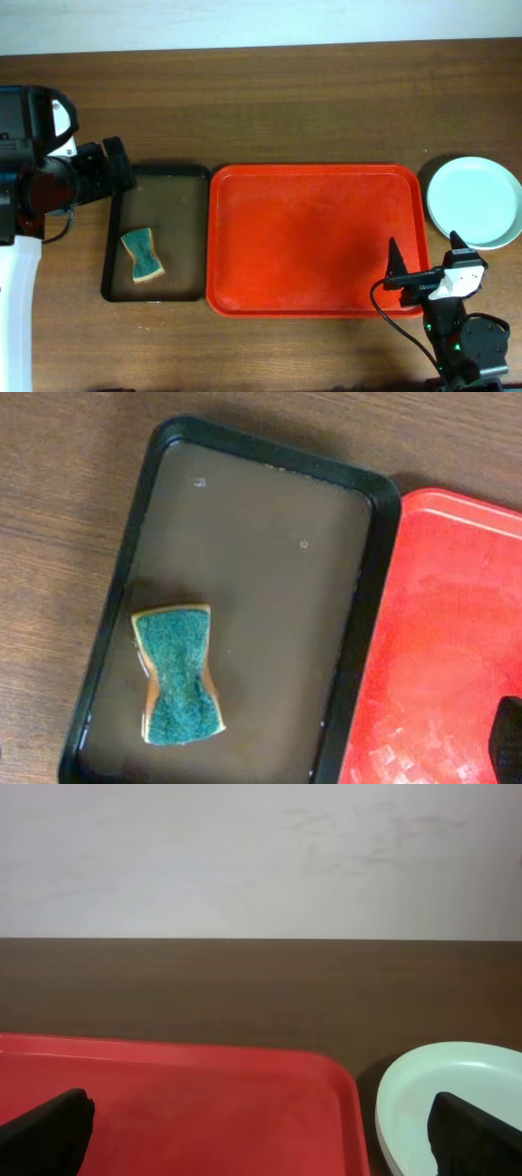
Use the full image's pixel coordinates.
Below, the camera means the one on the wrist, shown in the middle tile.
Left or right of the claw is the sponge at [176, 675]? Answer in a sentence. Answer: The sponge at [176, 675] lies to the gripper's left.
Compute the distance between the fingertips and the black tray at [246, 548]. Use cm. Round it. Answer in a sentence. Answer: The black tray at [246, 548] is located 29 cm from the end effector's fingertips.
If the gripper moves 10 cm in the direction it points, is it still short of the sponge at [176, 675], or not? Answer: yes
